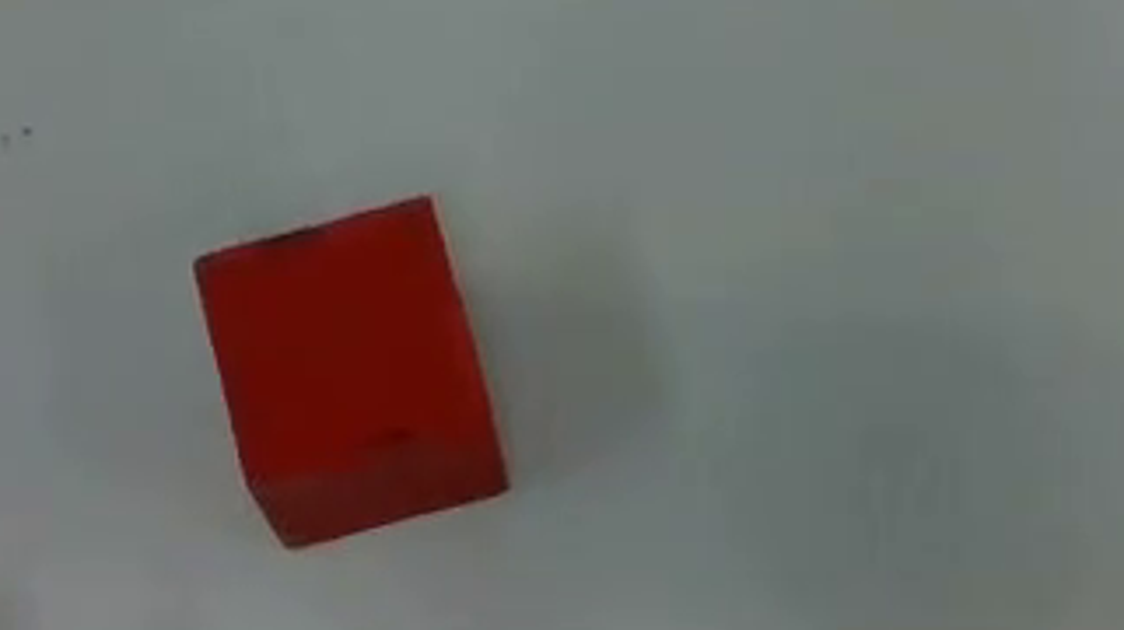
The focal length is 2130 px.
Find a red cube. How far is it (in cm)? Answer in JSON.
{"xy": [337, 320], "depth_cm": 41.2}
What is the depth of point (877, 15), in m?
0.49
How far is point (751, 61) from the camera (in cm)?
48.3
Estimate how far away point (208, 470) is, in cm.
45.3
